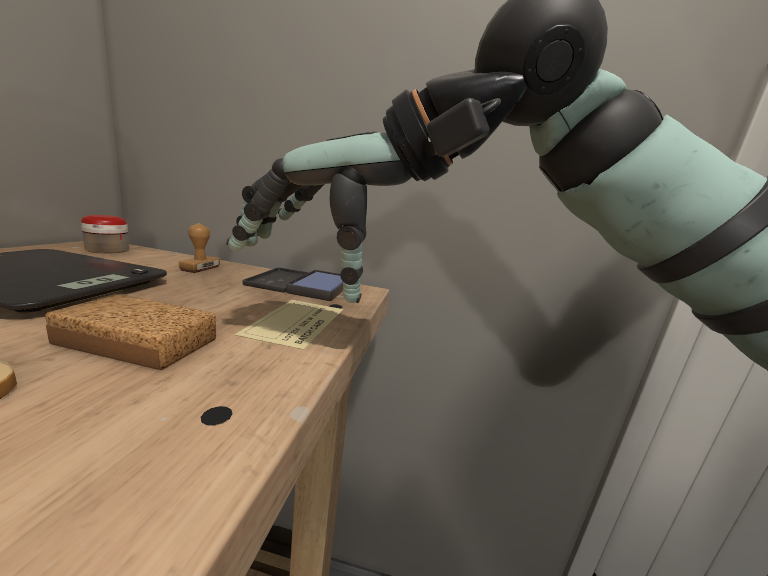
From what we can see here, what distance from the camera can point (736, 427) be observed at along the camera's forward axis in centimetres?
55.8

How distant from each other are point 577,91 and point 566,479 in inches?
29.18

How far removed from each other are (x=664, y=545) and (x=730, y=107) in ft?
2.72

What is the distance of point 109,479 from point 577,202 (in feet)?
1.08

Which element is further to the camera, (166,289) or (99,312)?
(166,289)

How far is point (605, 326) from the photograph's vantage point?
1.819 ft

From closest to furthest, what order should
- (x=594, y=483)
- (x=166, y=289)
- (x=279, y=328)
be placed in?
(x=279, y=328), (x=166, y=289), (x=594, y=483)

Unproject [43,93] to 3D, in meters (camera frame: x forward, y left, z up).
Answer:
(0.519, 0.575, 0.329)

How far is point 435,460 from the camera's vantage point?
690 millimetres

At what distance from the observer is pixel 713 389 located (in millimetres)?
549

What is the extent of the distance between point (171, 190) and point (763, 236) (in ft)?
2.72

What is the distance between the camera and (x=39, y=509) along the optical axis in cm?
13.7

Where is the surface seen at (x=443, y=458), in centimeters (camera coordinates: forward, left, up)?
(68.5, -13.3, -38.0)

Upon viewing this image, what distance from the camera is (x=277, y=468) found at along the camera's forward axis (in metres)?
0.18

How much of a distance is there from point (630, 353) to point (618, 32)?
516 mm

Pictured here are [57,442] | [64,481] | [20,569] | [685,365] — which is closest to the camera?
[20,569]

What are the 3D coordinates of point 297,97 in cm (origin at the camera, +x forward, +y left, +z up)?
(55.4, 15.6, 34.4)

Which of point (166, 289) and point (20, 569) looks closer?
point (20, 569)

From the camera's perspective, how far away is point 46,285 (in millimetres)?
331

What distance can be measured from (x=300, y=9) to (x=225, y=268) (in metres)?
0.46

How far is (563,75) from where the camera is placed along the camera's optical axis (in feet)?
0.58

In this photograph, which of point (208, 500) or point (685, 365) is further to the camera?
point (685, 365)

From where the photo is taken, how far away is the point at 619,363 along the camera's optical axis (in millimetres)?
566
